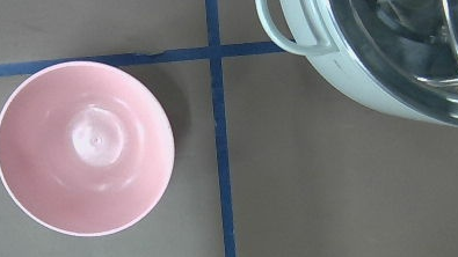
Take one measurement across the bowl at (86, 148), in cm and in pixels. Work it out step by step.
True size ≈ 13.3 cm
Opposite edges: (84, 61), (84, 235)
Size in the image = 235 - 61 = 174 px
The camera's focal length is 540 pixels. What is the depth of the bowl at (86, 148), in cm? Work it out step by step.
Depth = focal length × true size / size in the image = 540 × 13.3 / 174 = 41.3 cm
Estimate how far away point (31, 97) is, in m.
0.407
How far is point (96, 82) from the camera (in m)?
0.417
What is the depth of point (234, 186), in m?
0.471
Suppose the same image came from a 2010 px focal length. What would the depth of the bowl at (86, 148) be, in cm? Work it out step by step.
Depth = focal length × true size / size in the image = 2010 × 13.3 / 174 = 153.6 cm
